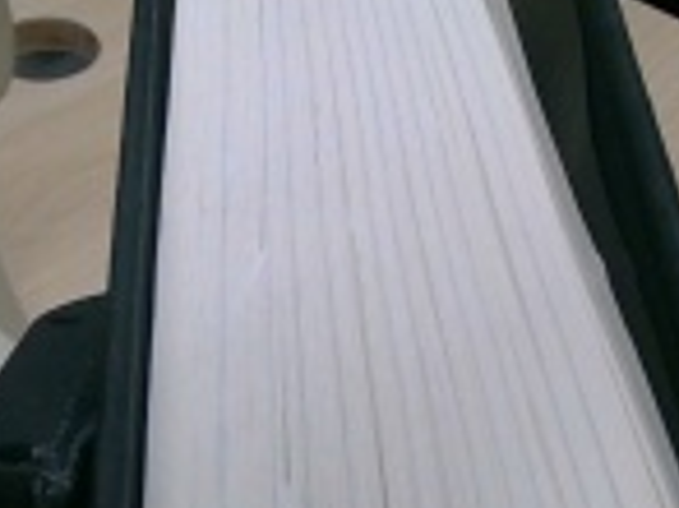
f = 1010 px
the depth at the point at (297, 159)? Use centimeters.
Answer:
10.5 cm.
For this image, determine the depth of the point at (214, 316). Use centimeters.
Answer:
8.9 cm.
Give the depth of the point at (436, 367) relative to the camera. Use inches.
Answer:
3.4 in.
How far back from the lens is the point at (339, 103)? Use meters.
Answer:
0.114 m.
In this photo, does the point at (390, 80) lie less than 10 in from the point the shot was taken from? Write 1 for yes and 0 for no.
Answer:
1
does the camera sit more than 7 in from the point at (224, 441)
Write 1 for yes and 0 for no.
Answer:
0
